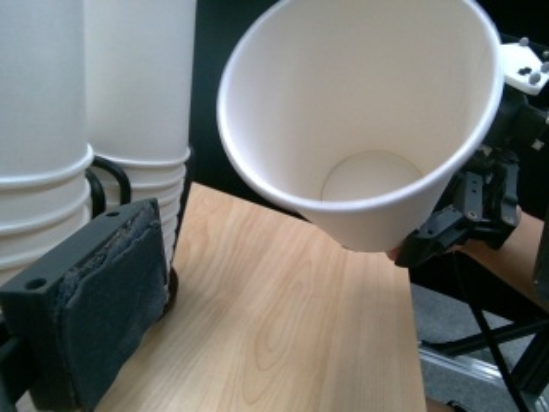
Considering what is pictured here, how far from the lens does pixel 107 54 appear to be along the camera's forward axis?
21.2cm

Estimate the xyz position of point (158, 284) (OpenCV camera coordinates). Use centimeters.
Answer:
(-2.6, 1.8, 8.7)

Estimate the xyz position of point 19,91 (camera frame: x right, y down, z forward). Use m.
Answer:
(-0.085, -0.038, 0.133)

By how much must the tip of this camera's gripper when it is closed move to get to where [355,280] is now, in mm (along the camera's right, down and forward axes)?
(71, 76, 297)

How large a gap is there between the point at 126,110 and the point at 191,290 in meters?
0.173

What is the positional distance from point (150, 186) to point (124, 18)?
95mm

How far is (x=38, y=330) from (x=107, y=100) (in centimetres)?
18.7

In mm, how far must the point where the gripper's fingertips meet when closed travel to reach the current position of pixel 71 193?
119

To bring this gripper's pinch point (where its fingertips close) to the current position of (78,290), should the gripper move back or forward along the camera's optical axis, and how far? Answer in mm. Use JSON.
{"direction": "back", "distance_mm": 48}

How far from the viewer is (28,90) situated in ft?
0.442

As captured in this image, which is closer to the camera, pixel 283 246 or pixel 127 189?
pixel 127 189

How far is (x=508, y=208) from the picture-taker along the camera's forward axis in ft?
0.689

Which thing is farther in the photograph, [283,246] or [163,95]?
[283,246]

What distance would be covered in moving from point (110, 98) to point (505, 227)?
24.3cm

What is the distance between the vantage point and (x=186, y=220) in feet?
1.464

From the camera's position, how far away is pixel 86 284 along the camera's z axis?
0.216ft

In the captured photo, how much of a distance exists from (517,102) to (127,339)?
0.738ft

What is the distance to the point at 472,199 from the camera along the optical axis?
215 millimetres

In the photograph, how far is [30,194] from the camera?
0.145 m

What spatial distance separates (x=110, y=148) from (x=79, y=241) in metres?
0.167

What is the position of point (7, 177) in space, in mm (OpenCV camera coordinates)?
(-91, -10, 137)

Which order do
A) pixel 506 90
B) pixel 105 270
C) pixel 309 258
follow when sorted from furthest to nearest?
1. pixel 309 258
2. pixel 506 90
3. pixel 105 270

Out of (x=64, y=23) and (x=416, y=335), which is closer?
(x=64, y=23)

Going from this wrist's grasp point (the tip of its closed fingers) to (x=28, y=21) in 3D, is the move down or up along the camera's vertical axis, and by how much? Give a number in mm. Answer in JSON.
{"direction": "up", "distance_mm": 68}

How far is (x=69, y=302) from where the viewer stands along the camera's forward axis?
2.45 inches

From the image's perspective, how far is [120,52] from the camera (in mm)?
212

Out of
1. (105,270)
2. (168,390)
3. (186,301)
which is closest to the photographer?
(105,270)
